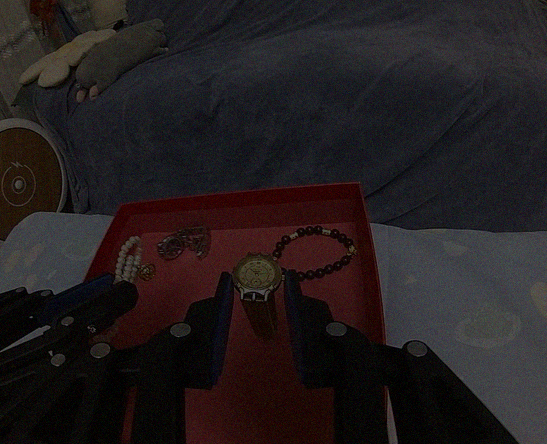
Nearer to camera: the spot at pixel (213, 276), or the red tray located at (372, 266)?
red tray located at (372, 266)

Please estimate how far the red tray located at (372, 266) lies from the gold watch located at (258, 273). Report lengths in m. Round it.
0.09

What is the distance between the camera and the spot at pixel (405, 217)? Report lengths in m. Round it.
0.66

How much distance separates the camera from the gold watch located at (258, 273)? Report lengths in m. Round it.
0.12

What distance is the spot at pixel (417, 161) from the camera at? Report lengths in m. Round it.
0.58

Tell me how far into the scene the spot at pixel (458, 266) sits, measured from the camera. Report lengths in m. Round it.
0.19

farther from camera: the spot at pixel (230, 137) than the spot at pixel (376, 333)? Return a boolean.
true

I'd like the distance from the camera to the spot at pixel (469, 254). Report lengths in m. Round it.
0.19

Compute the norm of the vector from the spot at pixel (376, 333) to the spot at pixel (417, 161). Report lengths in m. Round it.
0.56

